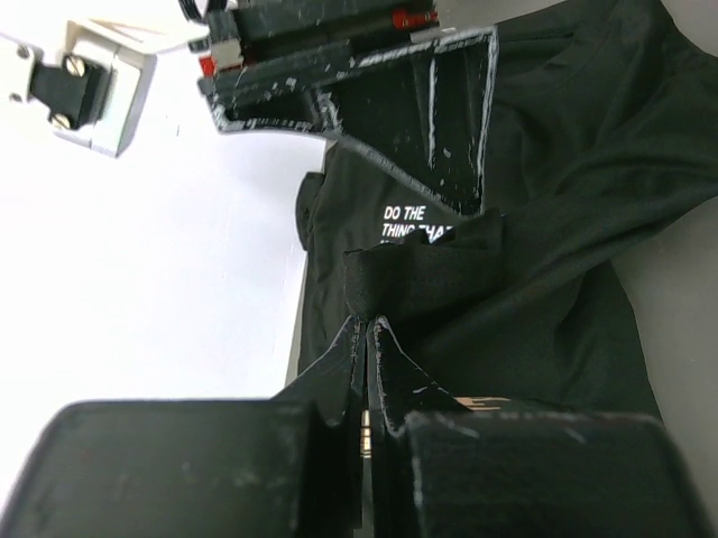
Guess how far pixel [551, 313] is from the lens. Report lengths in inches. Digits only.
7.9
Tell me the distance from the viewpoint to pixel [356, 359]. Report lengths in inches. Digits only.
4.0
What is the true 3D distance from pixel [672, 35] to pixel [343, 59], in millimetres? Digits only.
212
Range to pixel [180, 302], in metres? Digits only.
0.485
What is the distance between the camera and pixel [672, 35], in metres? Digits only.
0.239
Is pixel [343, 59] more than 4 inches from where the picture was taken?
Yes
